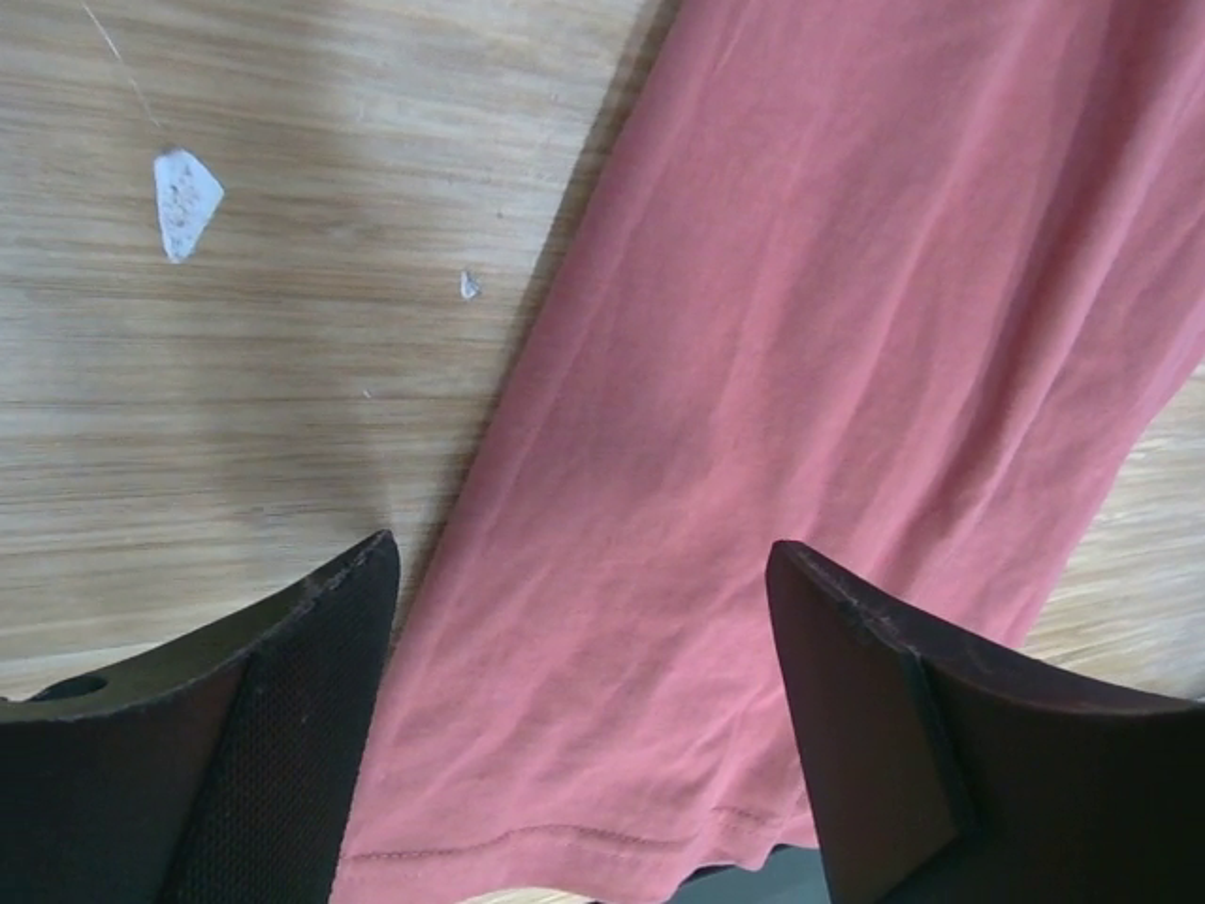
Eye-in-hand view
the small white scrap near <191, 193> z distance from camera (mm): 111
physical length of the small white scrap near <191, 193> (mm): 15
